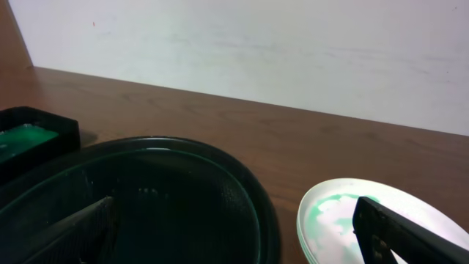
- The top plate at (344,215) is how far from the camera?
a: 1.167 m b: 0.292 m c: 0.584 m
- b
- Estimate the distance from the fingertips to the tray at (183,198).
a: 0.400 m b: 0.656 m c: 1.077 m d: 0.244 m
- d
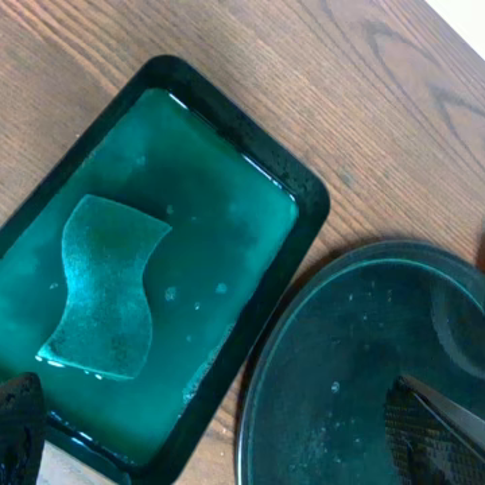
- The green cloth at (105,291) is how far from the camera?
a: 0.319 m b: 0.802 m c: 0.506 m
- a
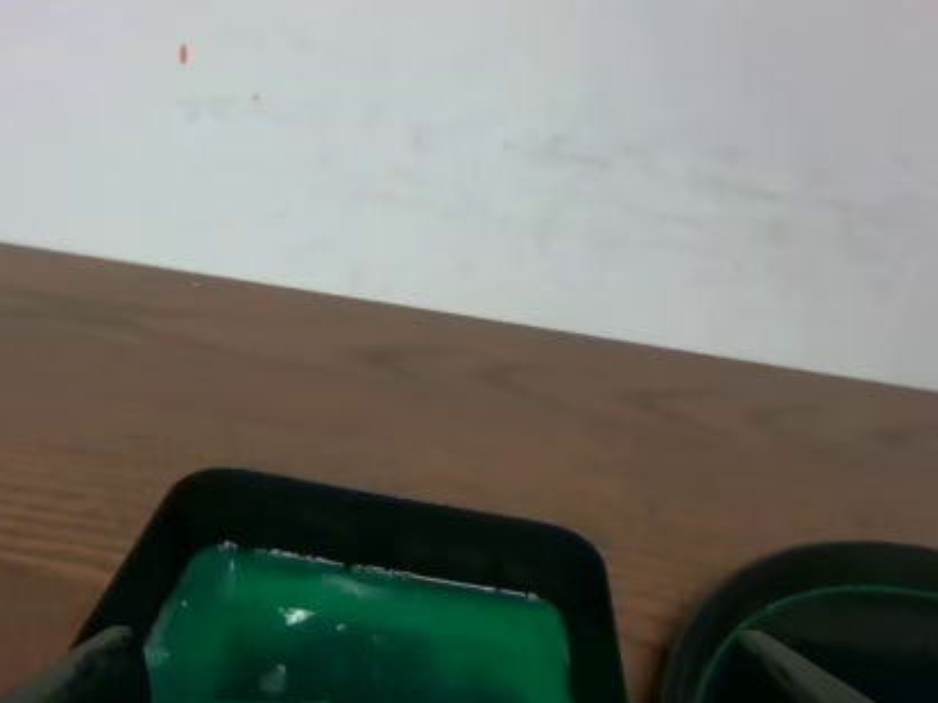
- The small dark green rectangular tray at (384,658) is how far from the camera?
a: 0.299 m b: 0.199 m
- a
